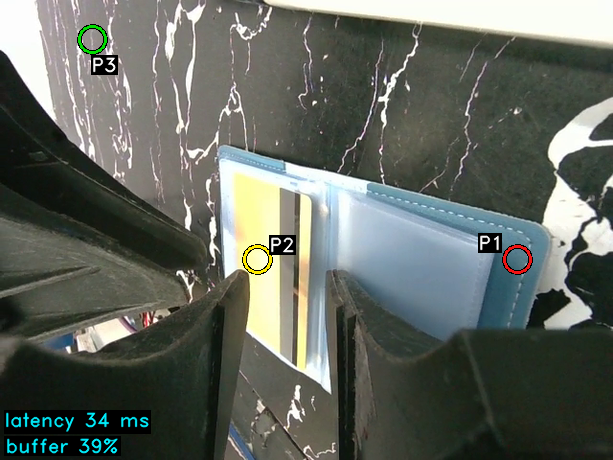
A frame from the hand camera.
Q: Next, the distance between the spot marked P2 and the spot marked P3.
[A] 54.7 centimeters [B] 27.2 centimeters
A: [B]
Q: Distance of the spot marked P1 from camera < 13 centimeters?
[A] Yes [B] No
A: [A]
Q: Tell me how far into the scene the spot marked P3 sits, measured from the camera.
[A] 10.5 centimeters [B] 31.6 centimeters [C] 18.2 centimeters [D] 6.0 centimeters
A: [B]
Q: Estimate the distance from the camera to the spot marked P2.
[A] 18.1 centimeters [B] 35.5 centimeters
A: [A]
